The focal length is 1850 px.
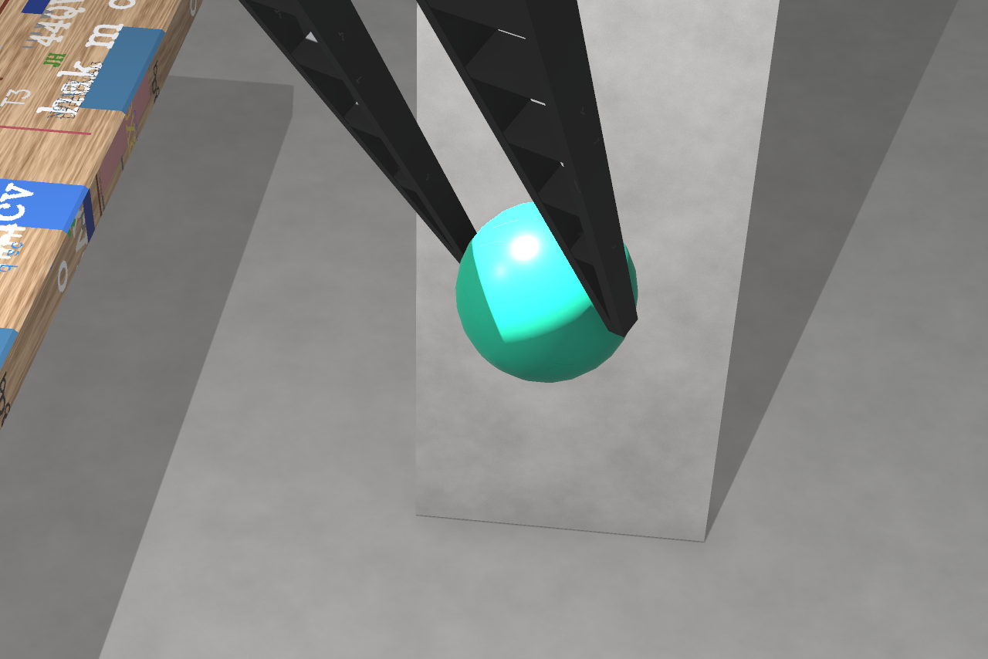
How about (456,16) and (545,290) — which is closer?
(456,16)

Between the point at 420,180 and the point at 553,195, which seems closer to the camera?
the point at 553,195

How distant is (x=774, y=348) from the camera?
5.969 ft

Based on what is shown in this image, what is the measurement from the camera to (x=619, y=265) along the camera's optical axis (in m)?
0.37

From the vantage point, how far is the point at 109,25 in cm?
106.0

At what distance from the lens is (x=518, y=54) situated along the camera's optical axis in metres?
0.32

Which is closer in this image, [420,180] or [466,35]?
[466,35]

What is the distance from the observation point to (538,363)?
1.289 ft

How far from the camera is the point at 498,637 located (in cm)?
151.5

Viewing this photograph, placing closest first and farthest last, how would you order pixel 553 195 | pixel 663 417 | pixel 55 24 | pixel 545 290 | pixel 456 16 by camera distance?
pixel 456 16 → pixel 553 195 → pixel 545 290 → pixel 55 24 → pixel 663 417

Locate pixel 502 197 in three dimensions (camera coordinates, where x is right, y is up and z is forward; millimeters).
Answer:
(6, 100, 1401)

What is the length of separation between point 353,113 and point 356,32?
2.7 centimetres

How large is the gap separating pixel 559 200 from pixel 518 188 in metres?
1.05

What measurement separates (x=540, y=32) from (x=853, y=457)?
1.44 m

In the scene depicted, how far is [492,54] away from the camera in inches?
12.86

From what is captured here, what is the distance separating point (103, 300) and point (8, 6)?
0.80m

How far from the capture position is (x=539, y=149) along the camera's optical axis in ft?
1.10

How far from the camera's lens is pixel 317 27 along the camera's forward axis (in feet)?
1.17

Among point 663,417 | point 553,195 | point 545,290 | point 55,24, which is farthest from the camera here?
point 663,417

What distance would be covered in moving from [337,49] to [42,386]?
1.44 metres

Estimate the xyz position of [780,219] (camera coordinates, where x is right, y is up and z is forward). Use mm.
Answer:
(309, 118, 1993)

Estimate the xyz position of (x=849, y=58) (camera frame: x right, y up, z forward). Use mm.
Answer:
(435, 332, 2267)

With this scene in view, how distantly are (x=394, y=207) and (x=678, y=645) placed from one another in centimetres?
66.8
